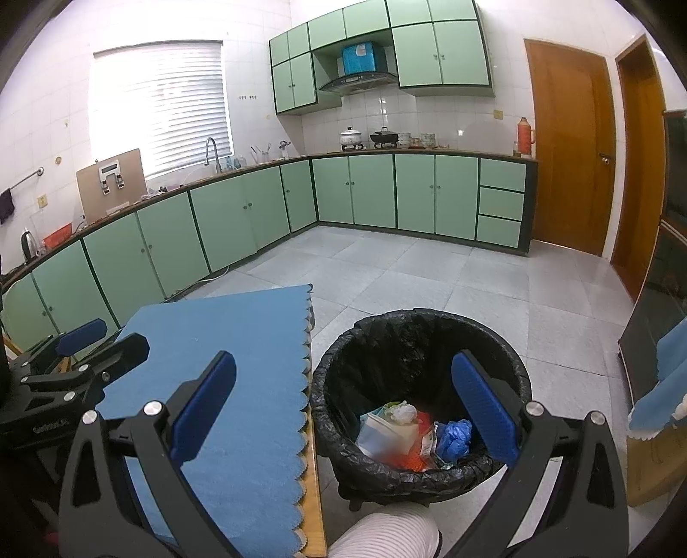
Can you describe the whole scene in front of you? You are in a tiled kitchen where green cabinets run along the walls beneath a dark countertop, with a window on the left and brown wooden doors on the right. Close to you are a table covered with a blue scalloped cloth and a bin with a black liner holding some trash. Your black gripper fingers with blue pads reach in from the bottom of the view.
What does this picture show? It shows a kitchen with green cabinets, seen past your gripper fingers, with a lined trash bin and a table under a blue cloth in the foreground.
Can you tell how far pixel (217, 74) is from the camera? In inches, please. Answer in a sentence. I'd estimate 70 inches.
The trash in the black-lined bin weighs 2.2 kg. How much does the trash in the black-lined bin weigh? The trash in the bin weighs 2.2 kg.
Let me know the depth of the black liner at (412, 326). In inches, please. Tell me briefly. 19 inches, roughly.
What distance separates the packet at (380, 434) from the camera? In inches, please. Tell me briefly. Around 16 inches.
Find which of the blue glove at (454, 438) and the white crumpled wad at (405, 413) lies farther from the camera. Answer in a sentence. The white crumpled wad is farther.
